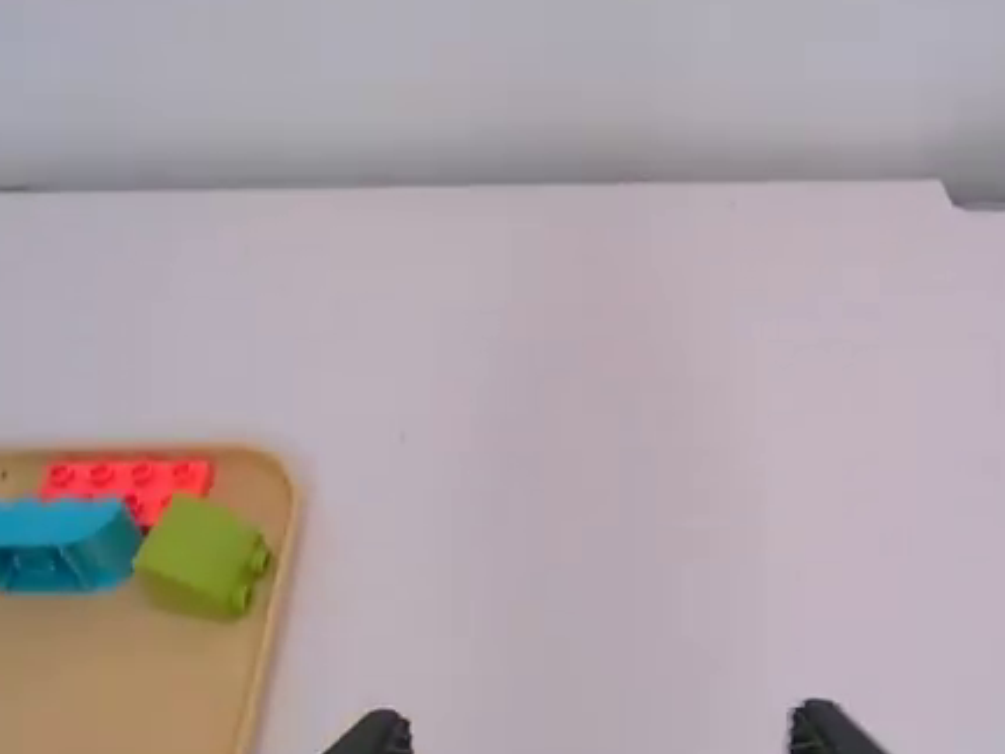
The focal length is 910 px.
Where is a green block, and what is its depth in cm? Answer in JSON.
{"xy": [201, 557], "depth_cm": 31.7}
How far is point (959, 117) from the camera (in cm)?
52.1
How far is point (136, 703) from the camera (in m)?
0.31
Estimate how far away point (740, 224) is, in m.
0.49
